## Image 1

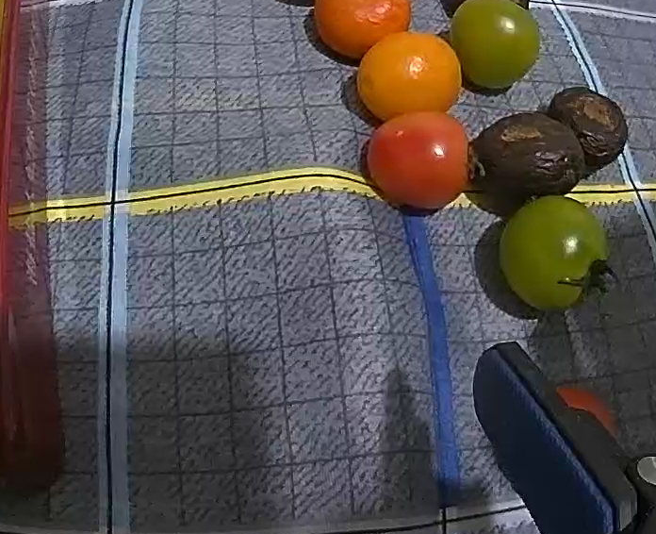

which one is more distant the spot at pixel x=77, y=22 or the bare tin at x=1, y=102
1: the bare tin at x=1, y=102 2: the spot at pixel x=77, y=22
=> 2
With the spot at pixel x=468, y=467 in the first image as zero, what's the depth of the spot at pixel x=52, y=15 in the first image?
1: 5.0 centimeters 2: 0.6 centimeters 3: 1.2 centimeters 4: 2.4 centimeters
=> 1
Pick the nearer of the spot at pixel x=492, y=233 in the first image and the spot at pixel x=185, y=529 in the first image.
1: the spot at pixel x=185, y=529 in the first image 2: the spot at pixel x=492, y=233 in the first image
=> 1
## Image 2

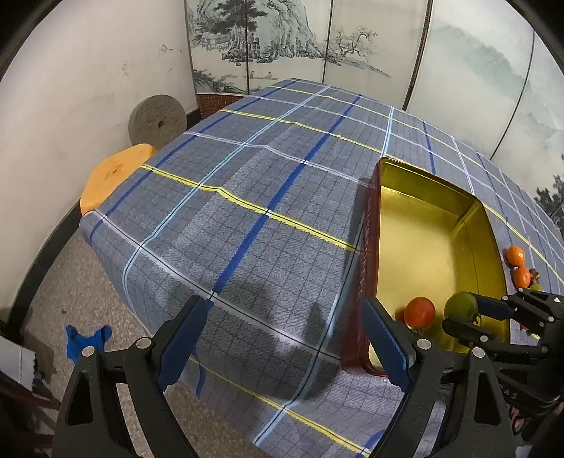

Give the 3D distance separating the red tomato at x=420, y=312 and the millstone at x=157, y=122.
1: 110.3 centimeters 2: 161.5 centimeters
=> 2
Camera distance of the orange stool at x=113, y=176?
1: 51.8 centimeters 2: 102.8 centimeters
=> 1
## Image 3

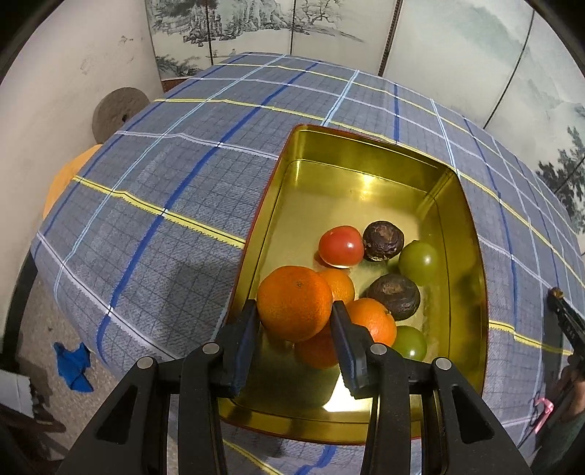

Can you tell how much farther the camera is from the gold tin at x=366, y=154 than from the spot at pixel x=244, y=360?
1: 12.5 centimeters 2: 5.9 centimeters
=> 1
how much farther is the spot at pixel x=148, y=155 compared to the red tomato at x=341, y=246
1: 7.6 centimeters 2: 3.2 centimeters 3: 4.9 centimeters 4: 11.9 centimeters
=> 1
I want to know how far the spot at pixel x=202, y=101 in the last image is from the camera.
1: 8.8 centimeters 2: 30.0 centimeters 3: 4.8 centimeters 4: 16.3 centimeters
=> 2
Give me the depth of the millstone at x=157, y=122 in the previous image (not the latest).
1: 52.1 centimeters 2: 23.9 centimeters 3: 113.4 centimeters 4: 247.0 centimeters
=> 3
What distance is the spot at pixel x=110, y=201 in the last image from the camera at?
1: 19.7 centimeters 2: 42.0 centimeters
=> 1
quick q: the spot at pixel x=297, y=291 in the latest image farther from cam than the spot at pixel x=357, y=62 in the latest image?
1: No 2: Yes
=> 1
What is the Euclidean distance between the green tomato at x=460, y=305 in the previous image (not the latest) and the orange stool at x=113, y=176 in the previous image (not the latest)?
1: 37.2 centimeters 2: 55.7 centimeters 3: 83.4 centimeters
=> 3
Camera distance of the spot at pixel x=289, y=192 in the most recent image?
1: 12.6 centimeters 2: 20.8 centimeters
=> 2
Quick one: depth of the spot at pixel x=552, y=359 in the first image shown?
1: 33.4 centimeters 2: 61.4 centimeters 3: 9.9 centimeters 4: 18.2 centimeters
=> 4
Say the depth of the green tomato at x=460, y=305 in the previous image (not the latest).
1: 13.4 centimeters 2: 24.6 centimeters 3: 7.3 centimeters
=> 1
